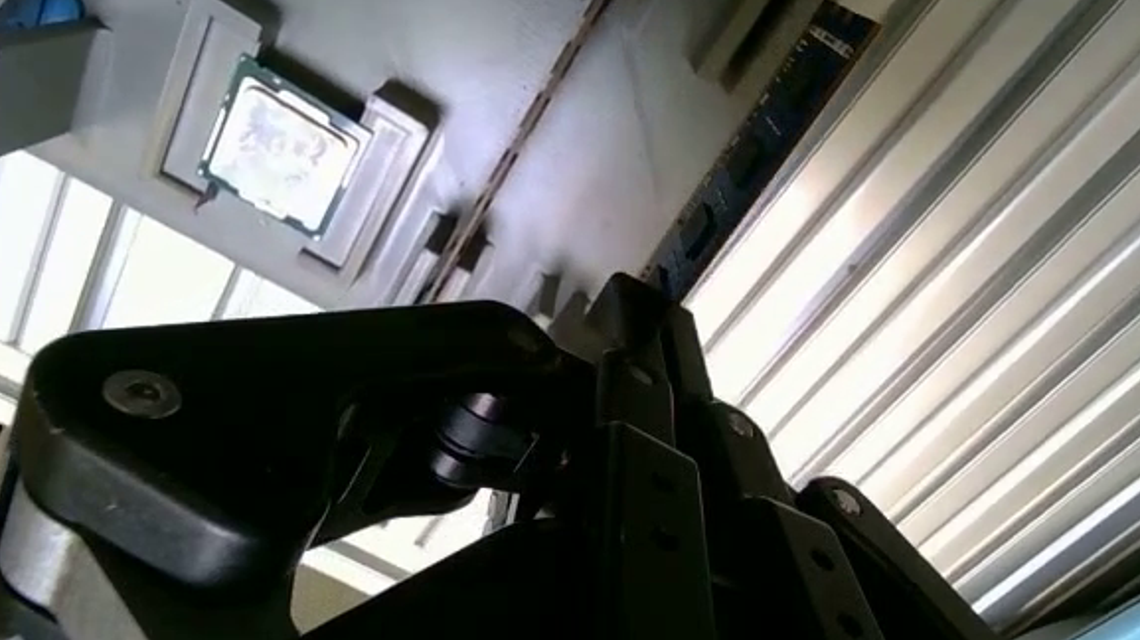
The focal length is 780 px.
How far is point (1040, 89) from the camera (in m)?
0.212
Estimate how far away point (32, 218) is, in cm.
24.2
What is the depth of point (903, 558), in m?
0.108
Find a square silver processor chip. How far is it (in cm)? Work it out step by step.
Position in the image: (279, 153)
Opposite edges: (219, 117), (344, 184)
Size in the image = √((344 - 219)² + (184 - 117)²) = 142 px
True size ≈ 3.6 cm
Distance from the camera = focal length · true size / size in the image = 780 · 3.6 / 142 = 19.8 cm
